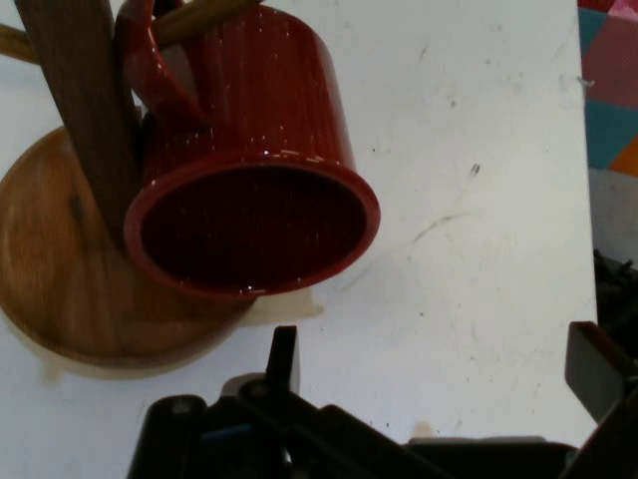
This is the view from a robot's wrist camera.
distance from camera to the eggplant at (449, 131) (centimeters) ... not in this picture
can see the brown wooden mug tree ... yes
